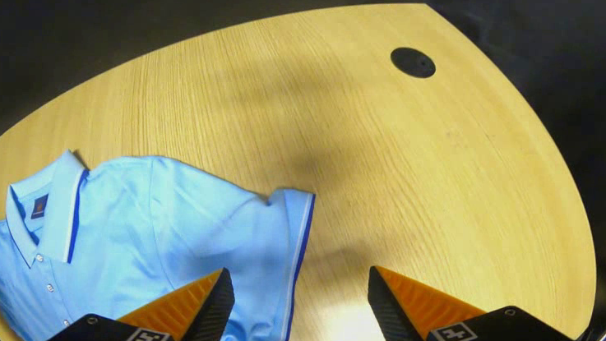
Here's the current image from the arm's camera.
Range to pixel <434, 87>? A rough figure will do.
22 centimeters.
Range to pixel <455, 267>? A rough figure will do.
16 centimeters.
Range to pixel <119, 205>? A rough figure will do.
18 centimeters.
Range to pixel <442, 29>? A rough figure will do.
26 centimeters.
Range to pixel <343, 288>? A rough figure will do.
15 centimeters.
